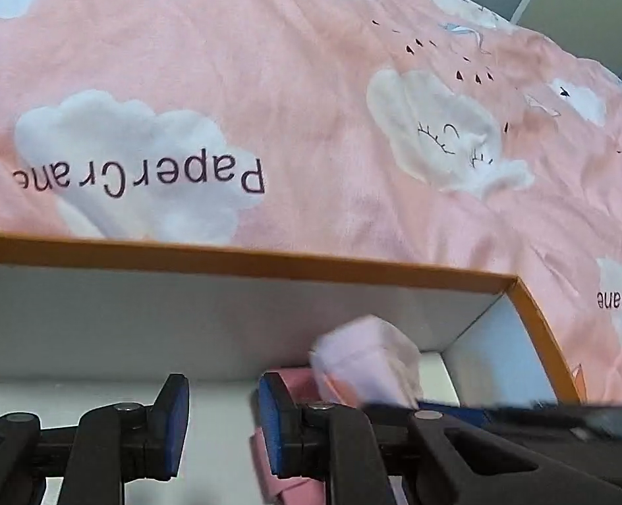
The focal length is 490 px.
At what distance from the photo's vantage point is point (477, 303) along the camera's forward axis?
29.1 centimetres

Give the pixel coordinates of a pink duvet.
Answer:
(161, 26)

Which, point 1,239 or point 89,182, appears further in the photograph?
point 89,182

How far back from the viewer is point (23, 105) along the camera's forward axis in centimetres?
27.3

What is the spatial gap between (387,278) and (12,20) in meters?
0.325

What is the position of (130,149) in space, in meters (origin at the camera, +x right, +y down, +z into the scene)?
(-0.113, -0.067, 0.293)

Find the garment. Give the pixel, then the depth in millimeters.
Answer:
(367, 363), 226 millimeters

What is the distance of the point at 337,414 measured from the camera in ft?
0.346

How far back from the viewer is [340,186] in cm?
34.4

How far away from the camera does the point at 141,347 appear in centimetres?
22.5

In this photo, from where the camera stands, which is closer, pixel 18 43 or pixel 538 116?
pixel 18 43

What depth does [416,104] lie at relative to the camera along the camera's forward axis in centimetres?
48.7

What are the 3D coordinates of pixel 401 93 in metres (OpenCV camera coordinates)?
(0.093, -0.156, 0.463)

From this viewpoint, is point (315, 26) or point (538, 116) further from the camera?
point (538, 116)

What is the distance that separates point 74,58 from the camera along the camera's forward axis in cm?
29.4

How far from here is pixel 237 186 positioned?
305 millimetres

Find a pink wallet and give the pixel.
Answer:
(297, 487)

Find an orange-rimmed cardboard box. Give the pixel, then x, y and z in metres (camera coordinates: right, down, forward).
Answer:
(228, 257), at (-0.033, 0.002, 0.196)

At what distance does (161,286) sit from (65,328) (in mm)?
51

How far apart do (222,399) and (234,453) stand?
3.3 centimetres

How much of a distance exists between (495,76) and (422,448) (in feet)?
2.029
